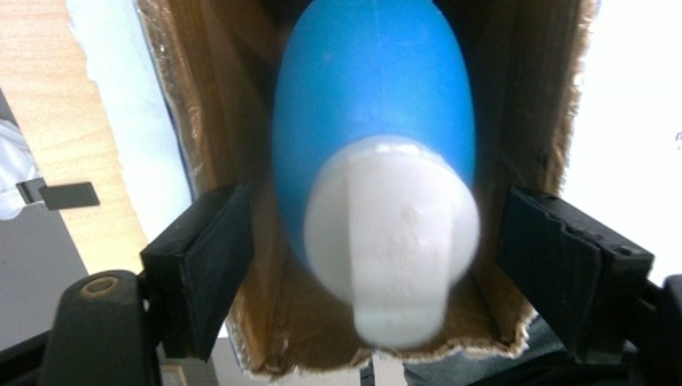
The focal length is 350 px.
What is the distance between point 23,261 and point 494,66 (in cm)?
139.8

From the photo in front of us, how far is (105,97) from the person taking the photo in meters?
0.24

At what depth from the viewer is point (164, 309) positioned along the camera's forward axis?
0.06 metres

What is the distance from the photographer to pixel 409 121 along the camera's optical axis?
69 mm

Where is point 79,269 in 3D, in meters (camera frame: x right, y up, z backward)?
(-0.801, -0.233, -1.060)

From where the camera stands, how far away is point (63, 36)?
23.8cm

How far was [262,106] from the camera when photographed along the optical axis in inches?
6.06

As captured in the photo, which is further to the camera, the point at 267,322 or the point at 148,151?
the point at 148,151

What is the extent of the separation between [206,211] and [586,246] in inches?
3.01

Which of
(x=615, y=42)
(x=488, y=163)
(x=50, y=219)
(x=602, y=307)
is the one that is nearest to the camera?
(x=602, y=307)

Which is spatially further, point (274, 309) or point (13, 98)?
point (13, 98)

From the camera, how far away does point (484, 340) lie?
0.12 m

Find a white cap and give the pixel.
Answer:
(373, 145)

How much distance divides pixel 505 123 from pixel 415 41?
0.06m

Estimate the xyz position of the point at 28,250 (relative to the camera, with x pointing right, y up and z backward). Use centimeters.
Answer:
(-93.4, -16.9, -103.3)

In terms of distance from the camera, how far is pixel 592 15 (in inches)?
3.02

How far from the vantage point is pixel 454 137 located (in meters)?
0.07

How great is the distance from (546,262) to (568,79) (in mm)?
43
